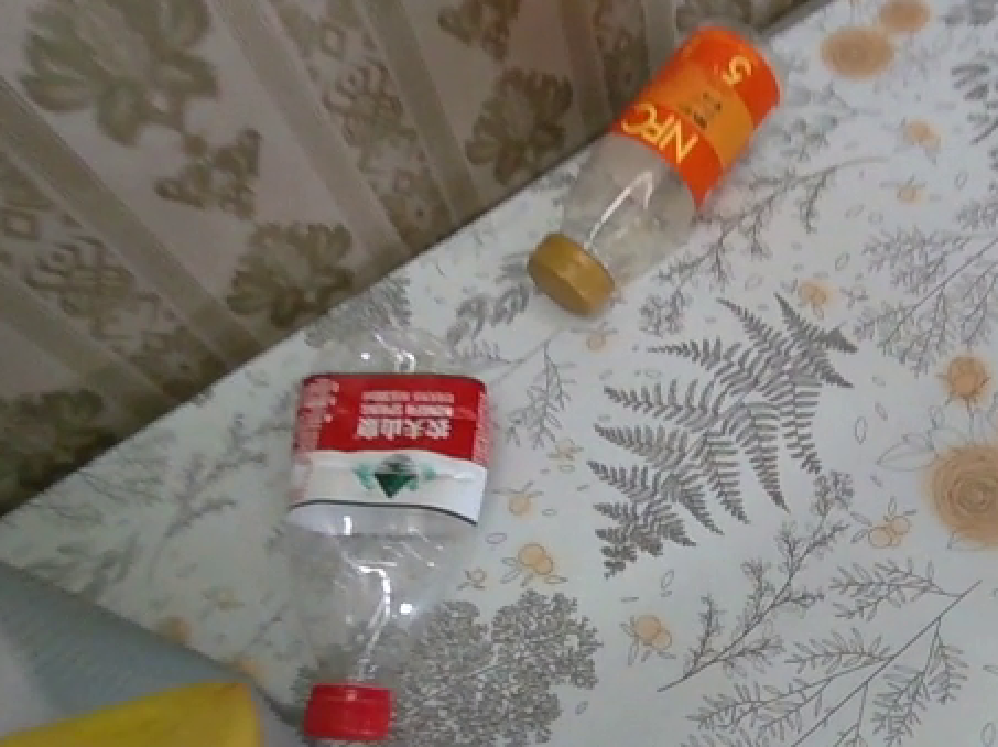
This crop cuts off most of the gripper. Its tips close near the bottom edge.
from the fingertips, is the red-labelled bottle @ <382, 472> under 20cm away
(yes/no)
no
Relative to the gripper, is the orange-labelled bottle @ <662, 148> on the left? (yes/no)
no
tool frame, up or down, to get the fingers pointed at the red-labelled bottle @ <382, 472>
down
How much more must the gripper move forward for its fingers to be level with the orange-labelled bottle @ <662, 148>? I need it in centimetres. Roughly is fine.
approx. 34cm
